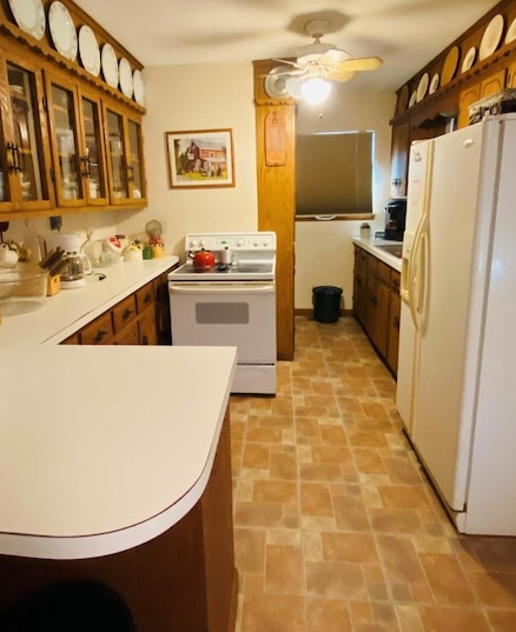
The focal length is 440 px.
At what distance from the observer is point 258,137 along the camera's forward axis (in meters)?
3.49

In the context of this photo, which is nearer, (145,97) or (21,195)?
(21,195)

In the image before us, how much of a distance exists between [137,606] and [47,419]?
0.48 metres

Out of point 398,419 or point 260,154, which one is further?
point 260,154

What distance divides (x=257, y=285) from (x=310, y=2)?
5.37 ft

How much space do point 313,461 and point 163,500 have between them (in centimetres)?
183

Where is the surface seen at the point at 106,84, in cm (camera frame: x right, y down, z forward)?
(-97, -148, 277)

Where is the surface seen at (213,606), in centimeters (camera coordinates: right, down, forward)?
(-11, 73, 110)

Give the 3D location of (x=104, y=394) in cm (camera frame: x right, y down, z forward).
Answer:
(-38, 20, 108)

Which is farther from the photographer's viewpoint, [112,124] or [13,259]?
[112,124]

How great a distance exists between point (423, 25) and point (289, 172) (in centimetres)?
127

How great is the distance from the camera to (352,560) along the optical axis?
1758 mm

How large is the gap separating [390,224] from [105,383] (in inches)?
155

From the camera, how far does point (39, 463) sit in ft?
2.62

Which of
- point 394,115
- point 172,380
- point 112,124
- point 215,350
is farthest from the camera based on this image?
point 394,115

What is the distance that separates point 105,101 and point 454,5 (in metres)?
2.14

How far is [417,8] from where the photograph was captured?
2.56m

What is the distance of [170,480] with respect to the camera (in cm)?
73

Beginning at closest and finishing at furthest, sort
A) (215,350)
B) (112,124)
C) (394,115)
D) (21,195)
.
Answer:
(215,350)
(21,195)
(112,124)
(394,115)

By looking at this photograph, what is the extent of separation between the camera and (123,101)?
3099mm

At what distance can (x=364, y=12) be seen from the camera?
2580 millimetres

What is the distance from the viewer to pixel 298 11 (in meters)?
2.53

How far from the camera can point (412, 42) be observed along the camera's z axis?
3.14m
